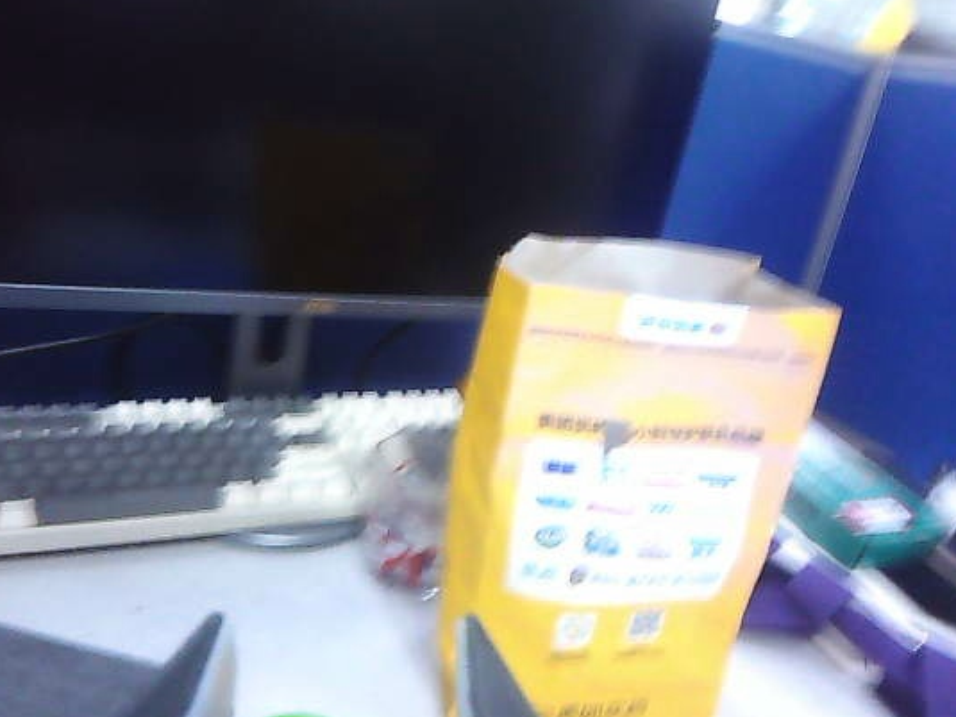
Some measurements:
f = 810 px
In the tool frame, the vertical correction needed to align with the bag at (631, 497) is 19.9cm down.
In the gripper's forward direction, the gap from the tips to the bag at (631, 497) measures 24.0cm.
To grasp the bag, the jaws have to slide right.
